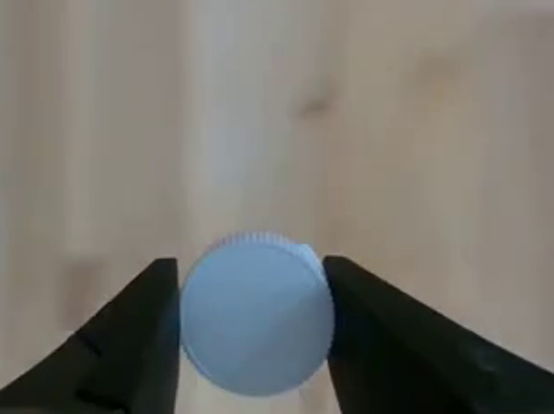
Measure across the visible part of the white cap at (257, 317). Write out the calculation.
Real span ~ 2.5 cm
Endpoints: (257, 234), (257, 395)
Span in pixels = 395 - 234 = 161 px
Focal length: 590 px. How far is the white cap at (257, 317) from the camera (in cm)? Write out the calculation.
Distance = focal length * real span / span in pixels = 590 * 2.5 / 161 = 9.2 cm
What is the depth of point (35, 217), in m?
0.195
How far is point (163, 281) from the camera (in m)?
0.093
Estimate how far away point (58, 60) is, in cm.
19.7
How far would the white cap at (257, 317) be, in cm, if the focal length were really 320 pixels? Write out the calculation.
Distance = focal length * real span / span in pixels = 320 * 2.5 / 161 = 5.0 cm
